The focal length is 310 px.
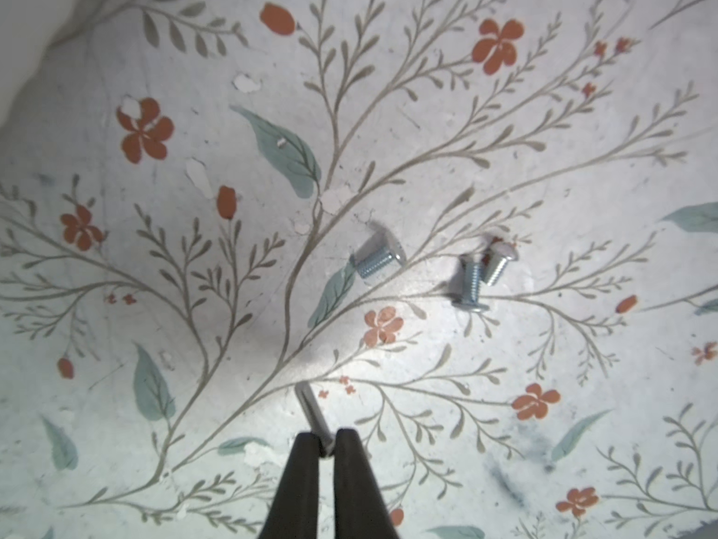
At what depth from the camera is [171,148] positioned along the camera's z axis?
0.290 ft

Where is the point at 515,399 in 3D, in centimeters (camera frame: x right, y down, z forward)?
(6.2, 4.9, 13.1)

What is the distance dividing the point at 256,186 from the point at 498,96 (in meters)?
0.08

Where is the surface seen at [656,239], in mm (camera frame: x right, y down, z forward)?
(103, -10, 117)

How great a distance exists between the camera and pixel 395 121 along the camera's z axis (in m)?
0.10

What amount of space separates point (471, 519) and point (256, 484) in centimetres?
9.9

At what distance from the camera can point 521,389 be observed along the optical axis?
13.0 centimetres

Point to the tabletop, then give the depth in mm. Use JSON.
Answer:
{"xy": [632, 428], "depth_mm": 143}

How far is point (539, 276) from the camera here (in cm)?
11.6

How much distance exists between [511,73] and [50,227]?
5.76 inches

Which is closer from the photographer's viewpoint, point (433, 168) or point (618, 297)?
point (433, 168)

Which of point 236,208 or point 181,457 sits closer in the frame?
point 236,208

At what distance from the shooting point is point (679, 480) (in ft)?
0.51

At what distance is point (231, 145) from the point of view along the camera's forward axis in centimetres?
9.0

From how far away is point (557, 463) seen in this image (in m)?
0.14

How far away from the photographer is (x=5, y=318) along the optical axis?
0.315 feet

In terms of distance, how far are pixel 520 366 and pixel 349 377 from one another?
0.07 meters

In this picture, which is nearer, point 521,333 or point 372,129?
point 372,129
